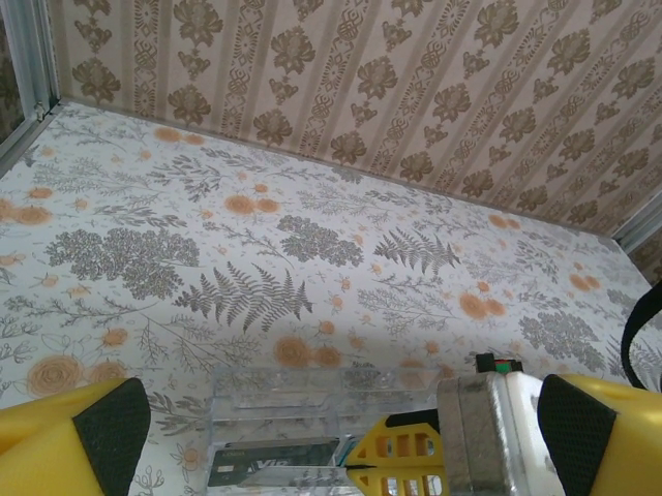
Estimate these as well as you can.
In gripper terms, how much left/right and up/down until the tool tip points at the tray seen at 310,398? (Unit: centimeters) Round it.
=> 3cm to the left / 24cm down
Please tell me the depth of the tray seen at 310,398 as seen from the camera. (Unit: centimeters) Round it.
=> ~41cm
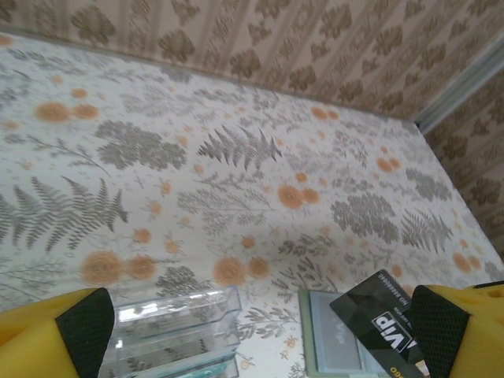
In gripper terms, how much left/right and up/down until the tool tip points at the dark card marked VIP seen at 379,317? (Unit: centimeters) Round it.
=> 9cm to the right / 11cm down
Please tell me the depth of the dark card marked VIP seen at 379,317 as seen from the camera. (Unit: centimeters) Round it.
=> ~22cm
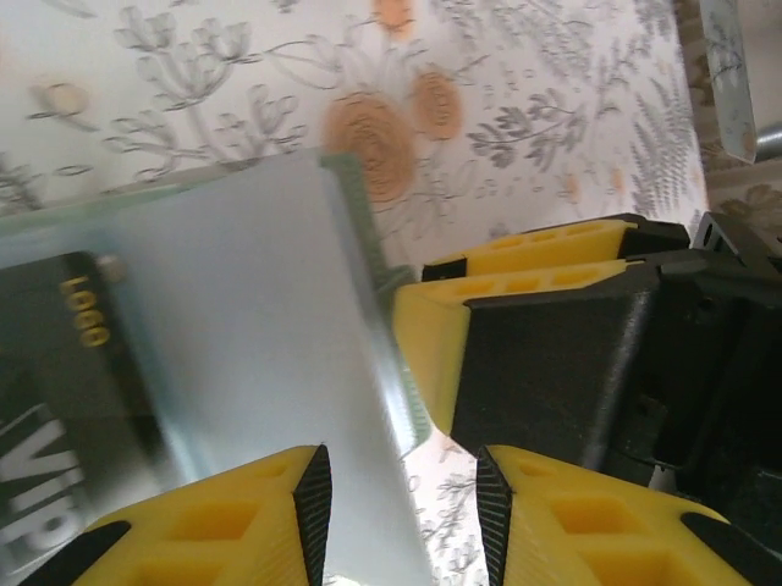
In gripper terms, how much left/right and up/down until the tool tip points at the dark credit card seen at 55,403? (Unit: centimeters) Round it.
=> 7cm to the left / 1cm up
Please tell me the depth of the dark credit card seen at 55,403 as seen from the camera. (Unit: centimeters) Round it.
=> ~10cm
